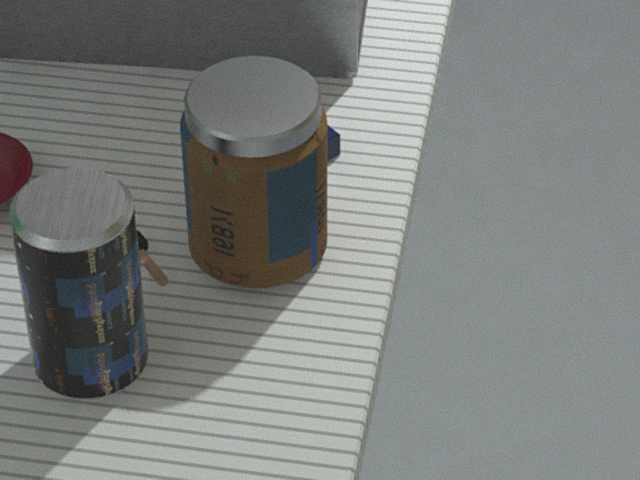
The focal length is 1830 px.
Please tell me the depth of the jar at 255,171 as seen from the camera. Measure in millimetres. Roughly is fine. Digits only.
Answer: 1022
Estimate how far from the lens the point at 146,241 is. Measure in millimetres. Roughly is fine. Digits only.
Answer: 1118
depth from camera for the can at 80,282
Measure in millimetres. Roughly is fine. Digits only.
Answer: 961
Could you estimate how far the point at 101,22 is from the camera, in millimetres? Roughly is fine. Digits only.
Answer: 1218
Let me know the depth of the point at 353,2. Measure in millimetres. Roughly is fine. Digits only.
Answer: 1177
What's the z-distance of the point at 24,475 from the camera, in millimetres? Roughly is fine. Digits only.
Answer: 987
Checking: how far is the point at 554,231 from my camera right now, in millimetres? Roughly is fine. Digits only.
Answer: 2216
